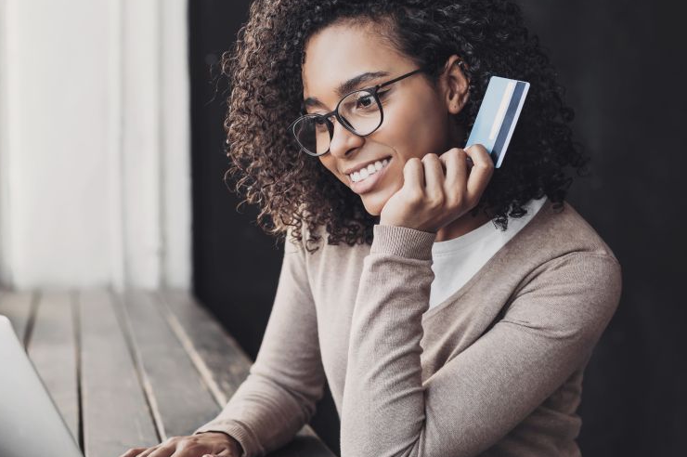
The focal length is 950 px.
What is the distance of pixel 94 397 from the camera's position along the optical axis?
68.1 inches

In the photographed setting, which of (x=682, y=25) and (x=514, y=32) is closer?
(x=514, y=32)

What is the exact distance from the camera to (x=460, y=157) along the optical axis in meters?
1.31

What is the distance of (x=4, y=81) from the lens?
315cm

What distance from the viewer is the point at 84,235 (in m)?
3.22

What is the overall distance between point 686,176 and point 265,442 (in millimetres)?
2671

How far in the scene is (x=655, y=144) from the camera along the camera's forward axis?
356 centimetres

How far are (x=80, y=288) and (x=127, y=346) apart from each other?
104 centimetres

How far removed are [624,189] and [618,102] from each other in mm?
318

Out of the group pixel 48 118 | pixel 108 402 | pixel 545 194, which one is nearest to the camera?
pixel 545 194

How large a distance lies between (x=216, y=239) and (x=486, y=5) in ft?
6.39

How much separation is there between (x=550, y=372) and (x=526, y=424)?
0.15 metres

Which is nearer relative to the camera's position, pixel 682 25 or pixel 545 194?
pixel 545 194

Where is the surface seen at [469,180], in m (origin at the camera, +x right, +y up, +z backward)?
(0.17, 0.06, -1.29)

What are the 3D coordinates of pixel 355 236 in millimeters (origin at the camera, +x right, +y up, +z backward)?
(19, -13, -1541)

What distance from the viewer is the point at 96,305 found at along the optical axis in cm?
291

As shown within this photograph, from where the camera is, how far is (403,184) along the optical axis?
1.36m

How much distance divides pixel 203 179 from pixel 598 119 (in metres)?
1.45

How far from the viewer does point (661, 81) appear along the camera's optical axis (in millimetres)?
3549

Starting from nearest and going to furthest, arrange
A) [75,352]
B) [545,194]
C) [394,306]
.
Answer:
1. [394,306]
2. [545,194]
3. [75,352]

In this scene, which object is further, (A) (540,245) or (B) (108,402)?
(B) (108,402)

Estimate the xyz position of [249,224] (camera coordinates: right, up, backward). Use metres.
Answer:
(-0.33, 0.01, -3.29)

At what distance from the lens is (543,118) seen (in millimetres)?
1501
